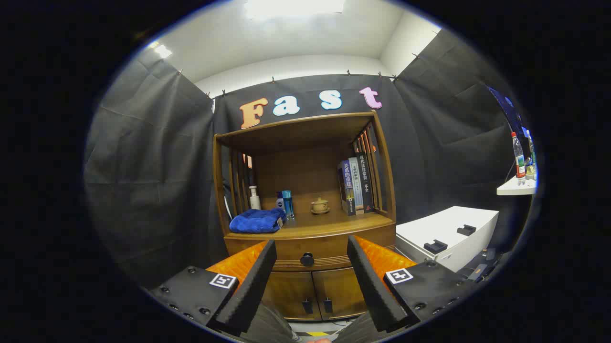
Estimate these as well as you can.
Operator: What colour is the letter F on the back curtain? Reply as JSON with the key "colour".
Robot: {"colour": "orange"}
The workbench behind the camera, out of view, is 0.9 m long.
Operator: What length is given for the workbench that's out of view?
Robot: 0.9 m
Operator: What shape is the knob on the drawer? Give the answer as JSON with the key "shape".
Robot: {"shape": "round"}
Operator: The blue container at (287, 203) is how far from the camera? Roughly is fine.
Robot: 0.71 metres
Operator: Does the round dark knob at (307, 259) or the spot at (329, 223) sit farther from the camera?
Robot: the spot at (329, 223)
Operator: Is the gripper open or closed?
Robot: The gripper is open.
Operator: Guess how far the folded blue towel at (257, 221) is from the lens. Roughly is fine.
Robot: 0.48 metres
